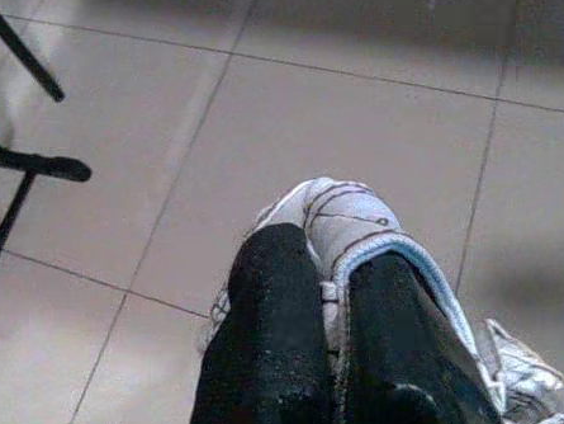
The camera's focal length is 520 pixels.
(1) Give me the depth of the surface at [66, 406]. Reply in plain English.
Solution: From the viewpoint of this photo, the surface at [66, 406] is 0.874 meters away.
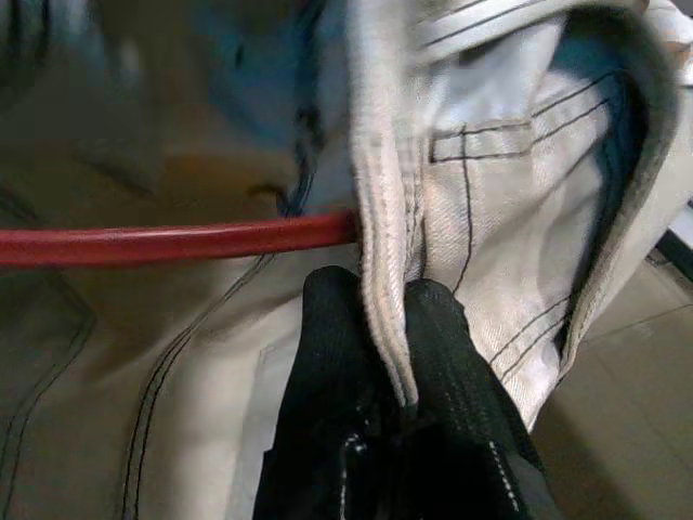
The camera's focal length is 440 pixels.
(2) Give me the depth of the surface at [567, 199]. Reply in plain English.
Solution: From the viewpoint of this photo, the surface at [567, 199] is 0.122 meters away.
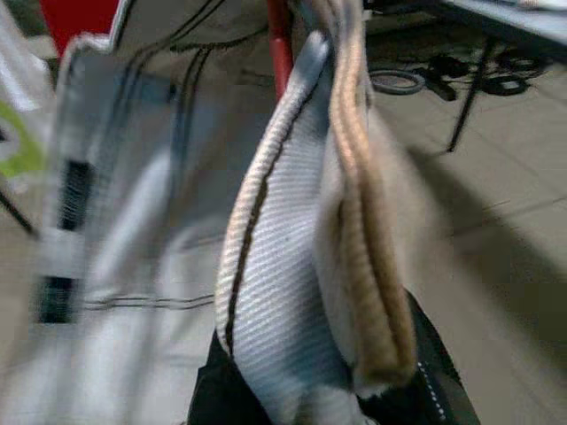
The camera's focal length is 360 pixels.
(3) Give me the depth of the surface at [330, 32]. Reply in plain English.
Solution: From the viewpoint of this photo, the surface at [330, 32] is 0.065 meters away.
